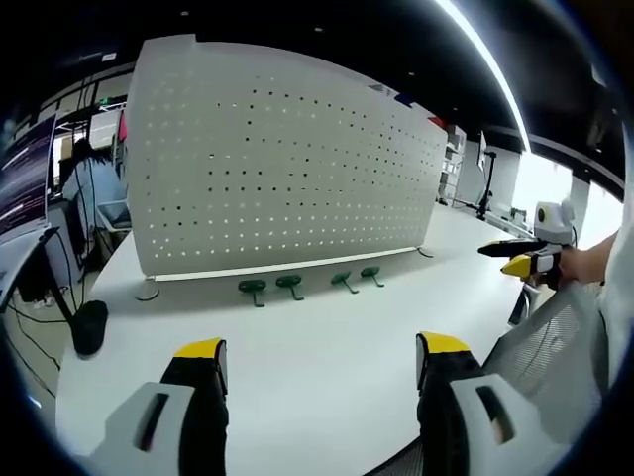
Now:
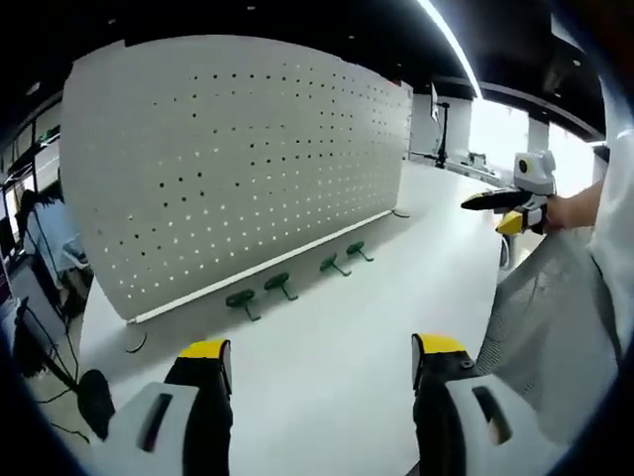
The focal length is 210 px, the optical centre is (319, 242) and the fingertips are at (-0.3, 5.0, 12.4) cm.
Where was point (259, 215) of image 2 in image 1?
[287, 221]
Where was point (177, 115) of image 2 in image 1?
[234, 117]
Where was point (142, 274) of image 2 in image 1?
[173, 240]
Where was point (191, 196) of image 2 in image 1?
[233, 189]
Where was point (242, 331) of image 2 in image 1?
[246, 314]
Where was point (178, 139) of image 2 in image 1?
[230, 138]
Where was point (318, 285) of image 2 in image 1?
[325, 294]
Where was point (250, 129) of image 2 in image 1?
[294, 144]
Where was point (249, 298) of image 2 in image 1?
[260, 288]
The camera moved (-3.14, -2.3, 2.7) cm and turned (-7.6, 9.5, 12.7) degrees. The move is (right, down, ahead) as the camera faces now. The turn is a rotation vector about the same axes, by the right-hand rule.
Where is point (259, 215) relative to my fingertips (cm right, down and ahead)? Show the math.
Match in image 1: (287, 221)
Lens distortion: too large to triangulate
Estimated depth: about 31.0 cm
Right of the camera: about -9.3 cm
Down from the camera: about -4.1 cm
Offset = (right, down, depth) - fingertips = (-9.3, -4.1, 31.0) - (-0.3, 5.0, 12.4) = (-9.0, -9.1, 18.6) cm
Between the fingers? no
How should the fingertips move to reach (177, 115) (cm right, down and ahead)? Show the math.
Match in image 1: (234, 117)
Lens distortion: too large to triangulate
Estimated depth: about 16.9 cm
Right of the camera: about -16.6 cm
Down from the camera: about -14.8 cm
Offset = (right, down, depth) - fingertips = (-16.6, -14.8, 16.9) - (-0.3, 5.0, 12.4) = (-16.3, -19.8, 4.5) cm
Between the fingers? no
